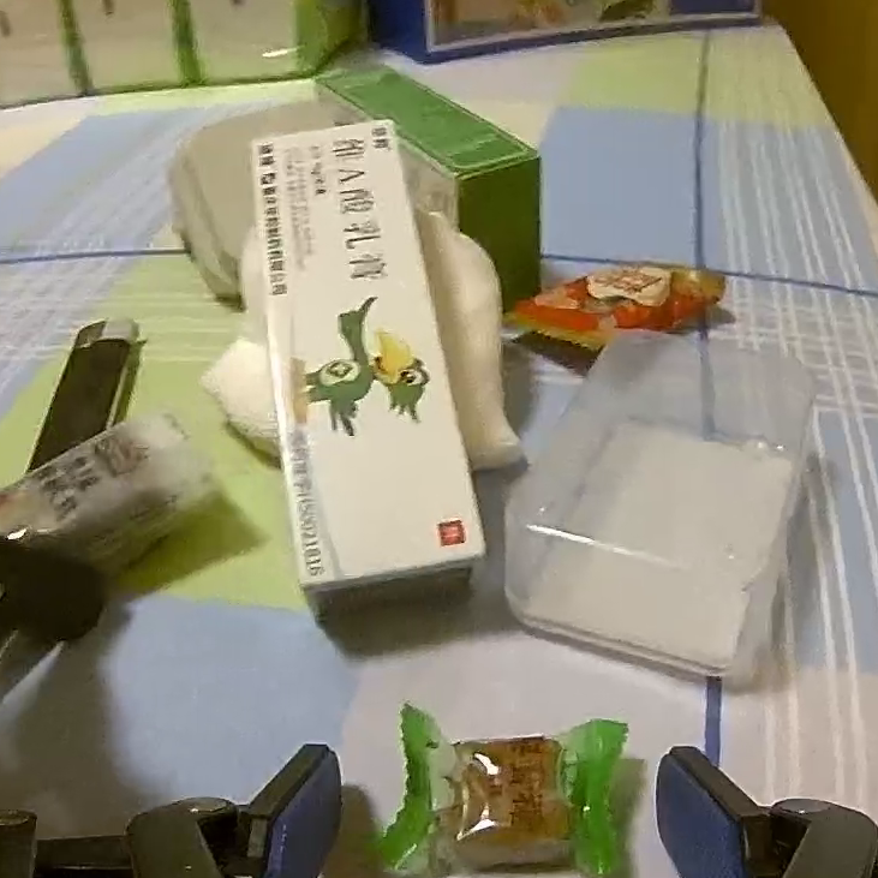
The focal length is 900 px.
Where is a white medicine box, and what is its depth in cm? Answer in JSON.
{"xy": [368, 369], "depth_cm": 19.9}
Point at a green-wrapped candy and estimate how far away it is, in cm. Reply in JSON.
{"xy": [506, 807], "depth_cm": 15.8}
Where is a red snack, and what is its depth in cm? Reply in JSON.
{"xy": [620, 297], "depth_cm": 27.5}
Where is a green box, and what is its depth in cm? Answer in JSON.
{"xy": [464, 165], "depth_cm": 25.8}
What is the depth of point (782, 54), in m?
0.528
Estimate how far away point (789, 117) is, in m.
0.436
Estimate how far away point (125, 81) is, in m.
0.497
